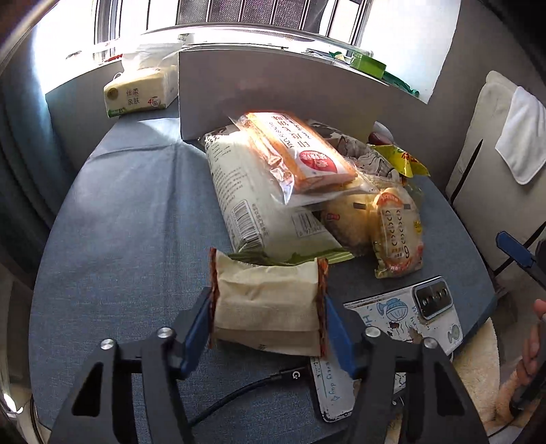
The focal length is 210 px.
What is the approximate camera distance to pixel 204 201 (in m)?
0.174

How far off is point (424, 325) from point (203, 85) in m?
0.316

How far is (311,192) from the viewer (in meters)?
0.122

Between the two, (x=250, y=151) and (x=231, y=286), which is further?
(x=250, y=151)

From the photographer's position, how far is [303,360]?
0.360ft

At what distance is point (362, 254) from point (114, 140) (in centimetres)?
34.5

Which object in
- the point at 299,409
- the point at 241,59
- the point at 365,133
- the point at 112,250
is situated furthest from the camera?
the point at 365,133

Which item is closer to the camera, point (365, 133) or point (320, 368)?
point (320, 368)

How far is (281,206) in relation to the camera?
0.126 m

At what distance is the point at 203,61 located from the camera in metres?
0.157

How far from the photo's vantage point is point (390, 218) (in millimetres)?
144

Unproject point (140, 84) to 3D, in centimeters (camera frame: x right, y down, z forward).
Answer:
(-22.5, -26.6, 24.1)

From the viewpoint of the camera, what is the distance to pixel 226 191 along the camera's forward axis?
0.148 m

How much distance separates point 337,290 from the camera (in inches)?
5.53

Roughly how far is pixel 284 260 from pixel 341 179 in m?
0.066

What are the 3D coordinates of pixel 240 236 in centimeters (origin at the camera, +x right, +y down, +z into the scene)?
(-1.7, 0.0, 12.6)

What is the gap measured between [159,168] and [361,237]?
205 millimetres

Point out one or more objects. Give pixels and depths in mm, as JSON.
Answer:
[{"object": "beige crinkled snack packet", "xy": [266, 307], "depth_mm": 103}]
